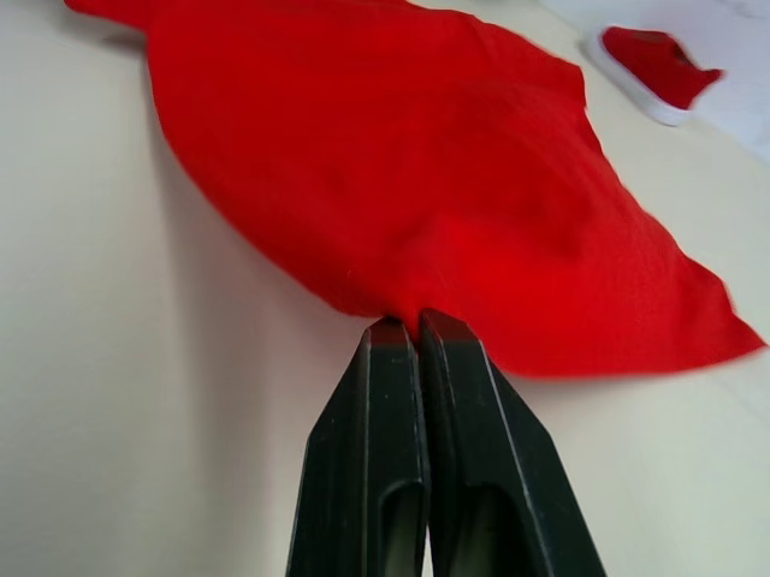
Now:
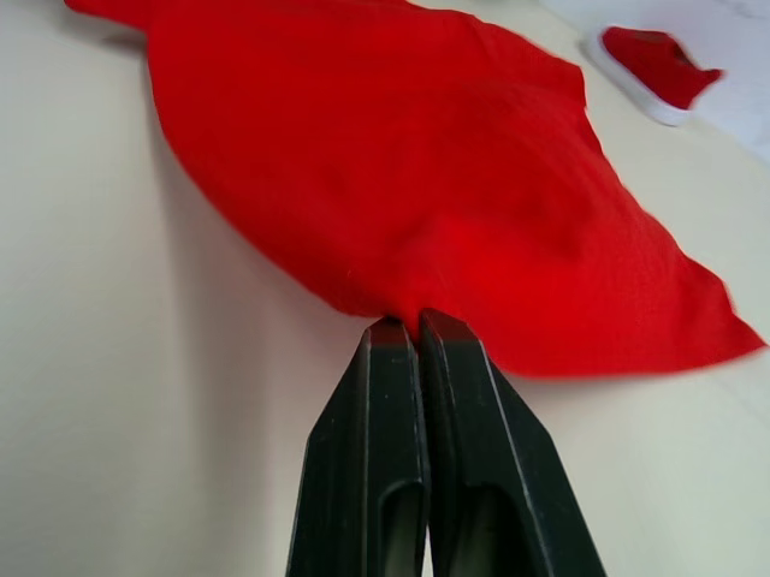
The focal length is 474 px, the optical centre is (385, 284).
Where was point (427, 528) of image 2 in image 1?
on the gripper
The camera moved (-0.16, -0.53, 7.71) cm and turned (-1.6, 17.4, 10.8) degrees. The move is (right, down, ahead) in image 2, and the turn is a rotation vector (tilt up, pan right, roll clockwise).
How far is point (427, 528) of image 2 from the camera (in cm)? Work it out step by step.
In image 1: it moves with the camera, so can't triangulate
Depth ≈ 6.2 cm
